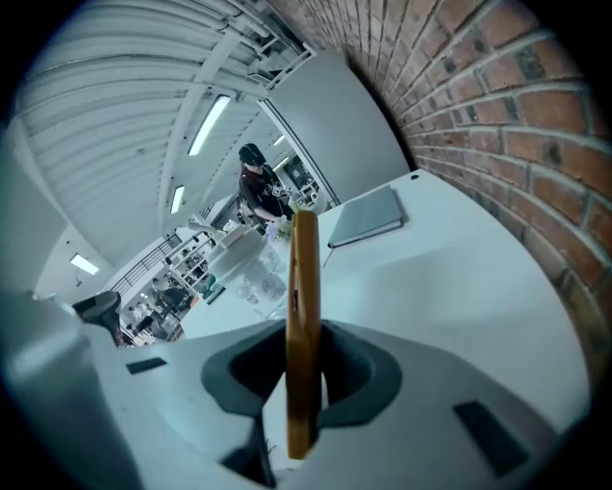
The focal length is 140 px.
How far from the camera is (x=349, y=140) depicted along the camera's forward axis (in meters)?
0.712

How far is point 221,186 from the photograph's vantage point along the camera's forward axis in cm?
428.8

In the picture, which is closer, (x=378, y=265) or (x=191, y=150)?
(x=378, y=265)

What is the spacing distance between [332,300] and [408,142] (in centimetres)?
97.5

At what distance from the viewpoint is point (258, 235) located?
193mm

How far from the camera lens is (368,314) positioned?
147 millimetres

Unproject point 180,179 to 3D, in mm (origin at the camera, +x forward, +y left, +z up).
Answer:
(2650, 2959, 1556)

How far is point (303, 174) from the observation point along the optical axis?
4.334 metres

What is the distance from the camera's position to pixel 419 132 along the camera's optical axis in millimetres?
451

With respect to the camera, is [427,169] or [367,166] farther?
[367,166]

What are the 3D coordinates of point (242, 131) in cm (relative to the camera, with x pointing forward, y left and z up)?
(276.1, 149.6, 266.6)

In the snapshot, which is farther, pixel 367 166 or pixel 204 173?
pixel 204 173

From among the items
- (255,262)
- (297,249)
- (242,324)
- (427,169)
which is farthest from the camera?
(427,169)

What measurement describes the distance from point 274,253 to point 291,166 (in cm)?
481.3

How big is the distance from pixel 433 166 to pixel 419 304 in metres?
0.740

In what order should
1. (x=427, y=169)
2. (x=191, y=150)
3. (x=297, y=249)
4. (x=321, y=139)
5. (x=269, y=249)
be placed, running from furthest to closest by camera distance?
(x=191, y=150) → (x=321, y=139) → (x=427, y=169) → (x=269, y=249) → (x=297, y=249)

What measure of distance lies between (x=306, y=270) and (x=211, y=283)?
63.6 centimetres

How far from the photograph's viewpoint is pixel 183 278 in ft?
11.845

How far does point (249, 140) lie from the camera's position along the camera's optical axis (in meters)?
3.226

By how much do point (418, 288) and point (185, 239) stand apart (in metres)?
5.631

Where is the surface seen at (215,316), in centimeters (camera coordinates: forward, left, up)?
(40.8, 30.2, -23.5)

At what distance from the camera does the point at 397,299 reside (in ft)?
0.452

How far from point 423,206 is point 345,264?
186mm
